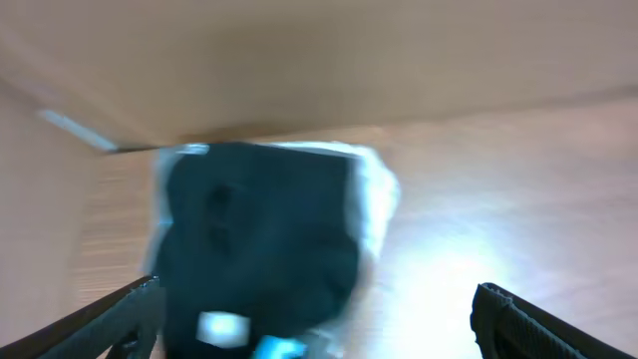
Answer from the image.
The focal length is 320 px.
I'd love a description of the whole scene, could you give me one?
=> A dark item with some white and bright blue patches rests on a brownish surface, with whitish material showing around its edges. A plain tan surface rises behind it, and light glares off the right side. Black gripper tips poke in at the two lower corners, and most of the view is out of focus.
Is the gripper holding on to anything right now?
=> Nothing that can be seen.
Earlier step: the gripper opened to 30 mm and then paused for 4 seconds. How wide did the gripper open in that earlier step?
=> It opened to 30 mm.
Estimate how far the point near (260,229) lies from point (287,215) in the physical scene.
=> Around 1.2 inches.
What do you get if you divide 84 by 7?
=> 84 divided by 7 is 12.
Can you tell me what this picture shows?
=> It's a blurry view of a dark, soft-looking item with white material around it, lying on a brown surface.
